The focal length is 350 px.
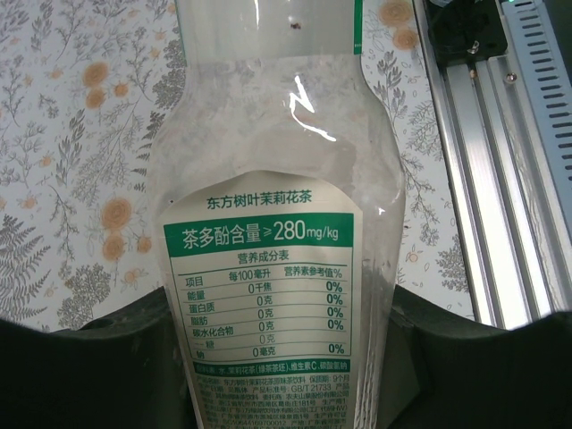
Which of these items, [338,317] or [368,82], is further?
[368,82]

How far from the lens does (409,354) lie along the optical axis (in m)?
0.07

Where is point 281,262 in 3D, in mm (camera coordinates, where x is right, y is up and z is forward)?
(0, -10, 75)

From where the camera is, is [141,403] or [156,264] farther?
[156,264]

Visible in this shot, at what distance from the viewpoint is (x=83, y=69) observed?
49.1 cm

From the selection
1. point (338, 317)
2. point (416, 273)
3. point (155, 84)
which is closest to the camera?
point (338, 317)

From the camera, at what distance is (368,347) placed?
0.08 m

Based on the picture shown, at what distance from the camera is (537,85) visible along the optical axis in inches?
14.02

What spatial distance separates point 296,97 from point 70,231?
440 millimetres

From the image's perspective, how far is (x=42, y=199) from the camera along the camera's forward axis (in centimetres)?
44.2

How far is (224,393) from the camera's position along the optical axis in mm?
84

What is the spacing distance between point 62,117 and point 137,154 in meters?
0.14

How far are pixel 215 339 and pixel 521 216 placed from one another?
0.34 m

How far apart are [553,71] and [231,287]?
17.13 inches

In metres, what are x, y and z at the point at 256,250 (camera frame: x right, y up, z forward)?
(-0.006, -0.007, 0.074)

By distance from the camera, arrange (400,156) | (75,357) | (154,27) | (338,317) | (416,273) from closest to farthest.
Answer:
(75,357) < (338,317) < (416,273) < (400,156) < (154,27)

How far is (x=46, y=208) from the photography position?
436 mm

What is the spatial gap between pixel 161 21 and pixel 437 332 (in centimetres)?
55.1

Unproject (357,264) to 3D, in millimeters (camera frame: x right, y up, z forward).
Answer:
(16, -11, 76)

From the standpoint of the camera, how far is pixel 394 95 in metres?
0.39

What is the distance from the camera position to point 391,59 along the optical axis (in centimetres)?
39.8

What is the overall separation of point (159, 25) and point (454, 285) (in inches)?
19.50

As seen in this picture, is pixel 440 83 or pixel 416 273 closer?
pixel 416 273
